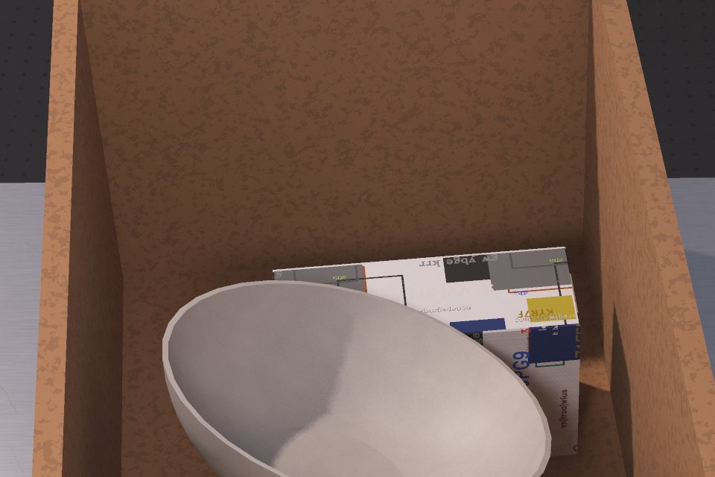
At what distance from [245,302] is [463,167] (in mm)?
219

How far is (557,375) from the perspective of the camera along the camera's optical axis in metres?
1.29

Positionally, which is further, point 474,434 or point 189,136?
point 189,136

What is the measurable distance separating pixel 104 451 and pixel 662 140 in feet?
4.18

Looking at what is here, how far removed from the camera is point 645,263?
1.18 meters

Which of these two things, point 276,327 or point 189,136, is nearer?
point 276,327

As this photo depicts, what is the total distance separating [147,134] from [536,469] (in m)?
0.34

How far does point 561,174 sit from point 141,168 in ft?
0.79

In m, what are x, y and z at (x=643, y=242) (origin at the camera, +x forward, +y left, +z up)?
(1.176, -0.138, -0.002)

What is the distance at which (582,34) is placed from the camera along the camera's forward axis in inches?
52.87

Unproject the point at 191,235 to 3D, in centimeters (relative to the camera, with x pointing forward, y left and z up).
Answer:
(142.9, 9.7, 0.2)

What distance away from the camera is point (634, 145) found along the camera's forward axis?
1.19 m

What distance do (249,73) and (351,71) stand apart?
56 mm

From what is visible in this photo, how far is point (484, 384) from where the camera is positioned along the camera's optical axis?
124.0 cm

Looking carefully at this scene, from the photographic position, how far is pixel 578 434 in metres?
1.34

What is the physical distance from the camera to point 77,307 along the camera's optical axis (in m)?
1.17

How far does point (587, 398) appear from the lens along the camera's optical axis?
1.36m

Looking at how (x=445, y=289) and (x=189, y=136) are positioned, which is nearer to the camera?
(x=445, y=289)

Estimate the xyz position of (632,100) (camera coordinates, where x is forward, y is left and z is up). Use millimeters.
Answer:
(1214, -137, 68)

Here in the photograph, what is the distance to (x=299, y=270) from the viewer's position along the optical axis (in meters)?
1.30

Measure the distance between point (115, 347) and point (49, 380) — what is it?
26.6cm
